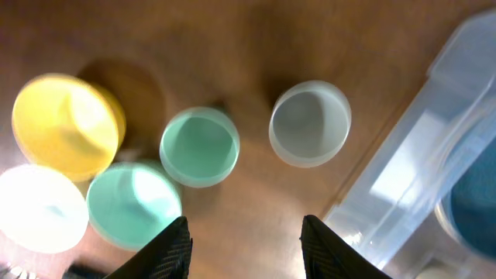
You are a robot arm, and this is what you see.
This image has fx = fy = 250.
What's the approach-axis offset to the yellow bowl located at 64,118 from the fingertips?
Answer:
~23 centimetres
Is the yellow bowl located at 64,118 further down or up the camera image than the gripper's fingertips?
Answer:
up
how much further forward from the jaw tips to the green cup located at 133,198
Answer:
~22 centimetres
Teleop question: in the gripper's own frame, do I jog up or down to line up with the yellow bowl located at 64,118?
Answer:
down
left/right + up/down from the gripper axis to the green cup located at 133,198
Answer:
left: 17 centimetres / down: 16 centimetres
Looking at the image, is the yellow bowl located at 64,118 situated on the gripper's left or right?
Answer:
left
